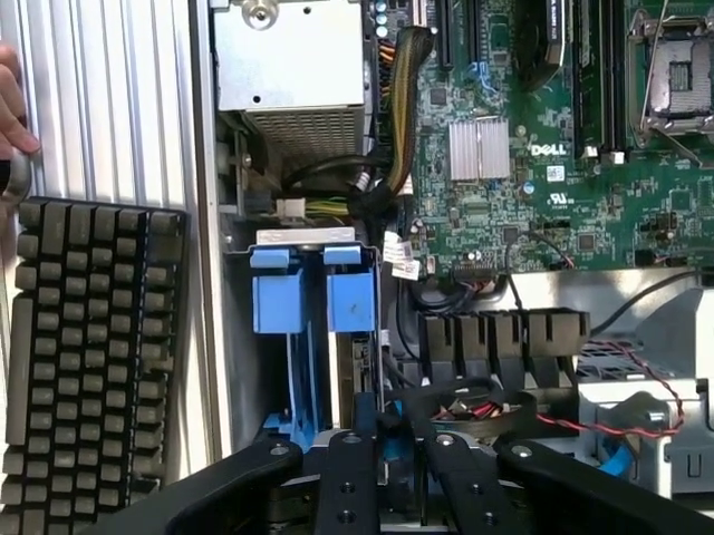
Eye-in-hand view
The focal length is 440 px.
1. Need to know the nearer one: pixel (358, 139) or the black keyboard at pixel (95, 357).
Pixel (358, 139).
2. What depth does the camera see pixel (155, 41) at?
About 355 mm.
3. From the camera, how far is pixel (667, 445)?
About 199 mm.
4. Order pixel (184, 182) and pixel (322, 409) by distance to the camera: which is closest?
Pixel (322, 409).
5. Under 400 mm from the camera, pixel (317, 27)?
Yes.
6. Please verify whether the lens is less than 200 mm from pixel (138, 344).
No.
